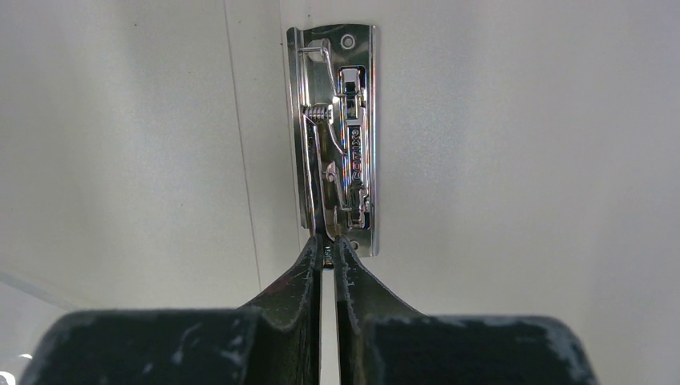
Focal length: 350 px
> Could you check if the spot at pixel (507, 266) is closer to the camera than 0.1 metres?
No.
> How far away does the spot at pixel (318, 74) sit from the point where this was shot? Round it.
About 14 centimetres.
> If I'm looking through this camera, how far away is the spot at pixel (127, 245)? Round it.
About 16 centimetres.
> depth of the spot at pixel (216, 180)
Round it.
About 15 centimetres.
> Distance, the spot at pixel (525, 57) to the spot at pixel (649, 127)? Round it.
About 7 centimetres.
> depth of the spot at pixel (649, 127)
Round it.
About 15 centimetres.
